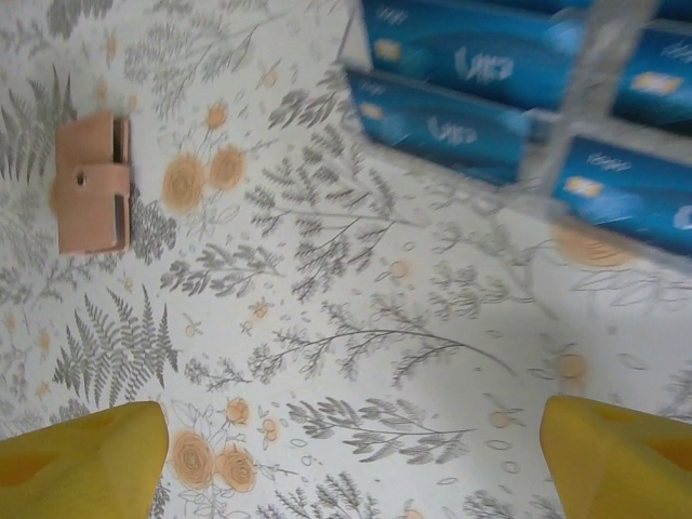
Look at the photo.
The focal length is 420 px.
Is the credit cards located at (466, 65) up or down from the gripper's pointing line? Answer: up
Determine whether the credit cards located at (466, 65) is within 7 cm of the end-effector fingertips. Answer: nope
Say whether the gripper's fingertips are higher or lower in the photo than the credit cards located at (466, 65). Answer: lower
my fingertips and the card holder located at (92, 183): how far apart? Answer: approximately 30.7 cm
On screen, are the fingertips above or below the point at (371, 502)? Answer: above
